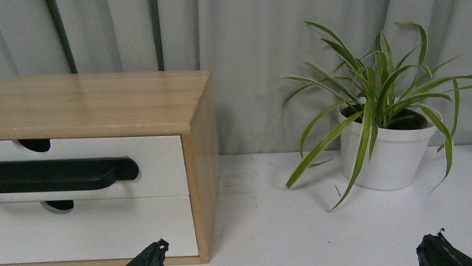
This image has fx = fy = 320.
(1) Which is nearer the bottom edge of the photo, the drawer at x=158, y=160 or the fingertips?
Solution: the fingertips
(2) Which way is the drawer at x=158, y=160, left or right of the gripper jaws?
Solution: left
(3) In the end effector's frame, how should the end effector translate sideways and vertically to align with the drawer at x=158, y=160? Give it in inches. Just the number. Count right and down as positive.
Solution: [-4.4, 3.5]
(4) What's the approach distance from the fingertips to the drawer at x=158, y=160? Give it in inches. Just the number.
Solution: 9.1
